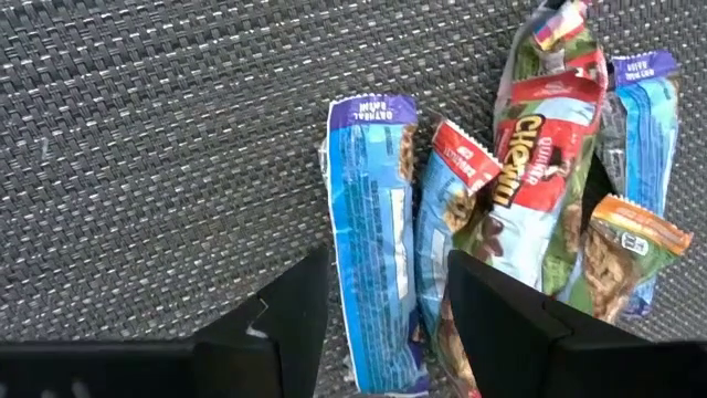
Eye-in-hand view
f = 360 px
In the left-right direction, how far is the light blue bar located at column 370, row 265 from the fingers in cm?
0.5 centimeters left.
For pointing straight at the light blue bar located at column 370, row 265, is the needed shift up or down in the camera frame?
Down.
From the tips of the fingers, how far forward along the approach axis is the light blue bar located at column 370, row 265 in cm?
Approximately 1.8 centimeters.
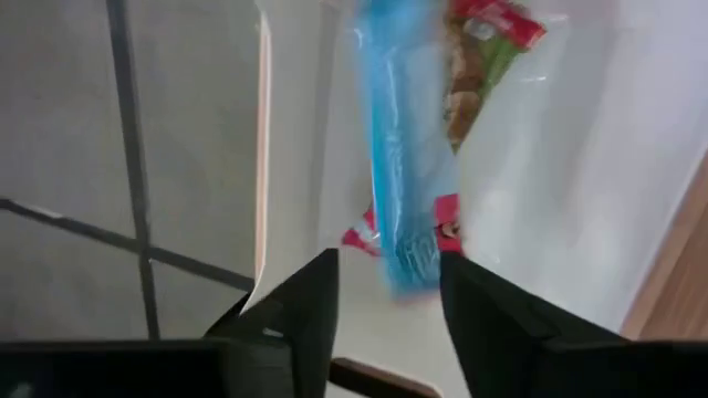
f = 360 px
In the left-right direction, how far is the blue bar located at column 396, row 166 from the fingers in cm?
0.5 centimeters right.
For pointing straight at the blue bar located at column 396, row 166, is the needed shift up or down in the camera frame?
Up.
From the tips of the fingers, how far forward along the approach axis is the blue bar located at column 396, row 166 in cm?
Approximately 3.9 centimeters.
